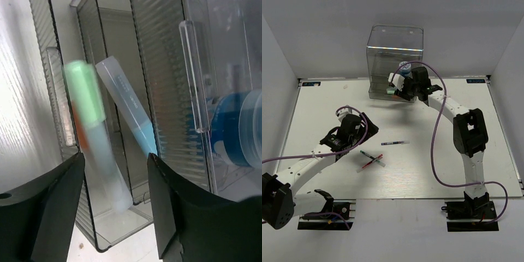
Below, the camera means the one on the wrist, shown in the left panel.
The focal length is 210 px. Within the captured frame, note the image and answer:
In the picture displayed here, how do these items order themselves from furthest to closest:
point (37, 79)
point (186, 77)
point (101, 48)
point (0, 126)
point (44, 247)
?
point (101, 48)
point (37, 79)
point (0, 126)
point (186, 77)
point (44, 247)

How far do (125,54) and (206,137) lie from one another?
0.628 feet

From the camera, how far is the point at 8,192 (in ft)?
0.262

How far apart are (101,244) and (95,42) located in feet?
0.749

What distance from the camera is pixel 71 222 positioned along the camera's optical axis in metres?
0.114

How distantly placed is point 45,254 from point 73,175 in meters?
0.046

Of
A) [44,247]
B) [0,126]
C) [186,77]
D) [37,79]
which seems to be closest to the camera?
[44,247]

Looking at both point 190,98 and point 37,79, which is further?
point 37,79

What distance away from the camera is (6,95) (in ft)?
0.710

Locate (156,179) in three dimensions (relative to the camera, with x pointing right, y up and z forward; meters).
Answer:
(0.014, -0.025, 0.112)

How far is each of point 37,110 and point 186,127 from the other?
6.41 inches

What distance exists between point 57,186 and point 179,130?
104 mm

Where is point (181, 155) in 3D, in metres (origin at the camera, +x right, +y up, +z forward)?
(0.040, -0.019, 0.170)

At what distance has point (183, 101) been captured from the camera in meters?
0.156

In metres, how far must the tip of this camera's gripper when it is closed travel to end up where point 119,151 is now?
0.136

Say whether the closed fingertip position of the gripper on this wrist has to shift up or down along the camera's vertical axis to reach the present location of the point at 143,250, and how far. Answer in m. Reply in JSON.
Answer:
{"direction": "down", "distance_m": 0.157}

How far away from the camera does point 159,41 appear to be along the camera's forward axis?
0.527 feet

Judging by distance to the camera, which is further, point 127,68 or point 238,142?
point 127,68

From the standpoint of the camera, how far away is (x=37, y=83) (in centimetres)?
23.4

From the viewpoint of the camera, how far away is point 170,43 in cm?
15.2

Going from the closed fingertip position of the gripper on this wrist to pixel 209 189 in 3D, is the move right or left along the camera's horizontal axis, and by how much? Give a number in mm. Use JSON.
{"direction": "right", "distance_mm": 68}

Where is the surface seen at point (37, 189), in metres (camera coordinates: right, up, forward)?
(-0.036, -0.023, 0.082)

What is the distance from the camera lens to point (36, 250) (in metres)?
0.071

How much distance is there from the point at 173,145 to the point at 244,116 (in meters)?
0.056

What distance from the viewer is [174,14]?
144 millimetres

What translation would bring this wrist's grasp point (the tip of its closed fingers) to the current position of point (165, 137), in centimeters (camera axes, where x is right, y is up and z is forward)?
(4.0, 1.4, 3.1)

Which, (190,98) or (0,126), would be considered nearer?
(190,98)
